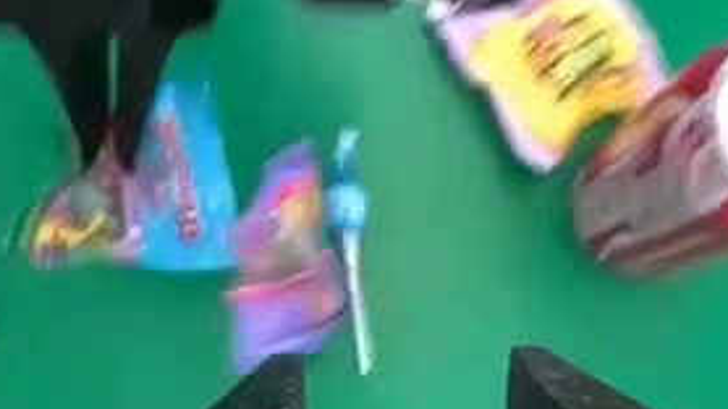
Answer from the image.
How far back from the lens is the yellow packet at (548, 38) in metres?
0.35
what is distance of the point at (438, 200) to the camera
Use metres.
0.36
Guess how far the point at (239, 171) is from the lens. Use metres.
0.36
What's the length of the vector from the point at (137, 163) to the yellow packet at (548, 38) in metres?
0.17
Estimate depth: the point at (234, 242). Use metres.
0.33
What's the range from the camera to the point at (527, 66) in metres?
0.35
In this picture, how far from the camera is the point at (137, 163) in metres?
0.30
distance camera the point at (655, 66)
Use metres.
0.36
